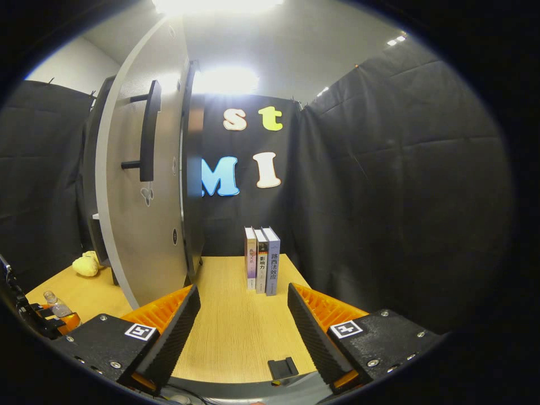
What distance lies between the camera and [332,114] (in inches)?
36.96

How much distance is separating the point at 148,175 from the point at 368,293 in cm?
92.9

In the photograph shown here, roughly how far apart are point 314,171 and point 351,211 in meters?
0.435

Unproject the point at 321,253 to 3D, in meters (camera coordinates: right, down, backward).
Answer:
(0.316, 0.339, -1.006)

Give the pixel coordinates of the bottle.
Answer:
(58, 308)

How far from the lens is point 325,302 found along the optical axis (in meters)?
0.110

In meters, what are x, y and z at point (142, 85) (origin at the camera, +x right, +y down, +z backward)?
(-0.155, -0.177, -0.139)

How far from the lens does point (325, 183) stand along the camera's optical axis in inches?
42.02

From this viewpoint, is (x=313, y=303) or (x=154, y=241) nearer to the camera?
(x=313, y=303)

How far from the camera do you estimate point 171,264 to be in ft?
1.065

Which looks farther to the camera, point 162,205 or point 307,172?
point 307,172

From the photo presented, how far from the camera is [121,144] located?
0.421 feet

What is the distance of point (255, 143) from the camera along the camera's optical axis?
1.183m

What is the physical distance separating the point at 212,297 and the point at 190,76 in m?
0.826

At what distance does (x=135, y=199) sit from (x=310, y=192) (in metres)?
1.058

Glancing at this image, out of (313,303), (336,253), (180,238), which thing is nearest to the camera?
(313,303)

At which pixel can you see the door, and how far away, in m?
[134, 225], 0.172 m

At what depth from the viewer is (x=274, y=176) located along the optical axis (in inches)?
46.99

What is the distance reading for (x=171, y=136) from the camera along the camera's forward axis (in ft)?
1.091

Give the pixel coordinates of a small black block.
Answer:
(283,368)
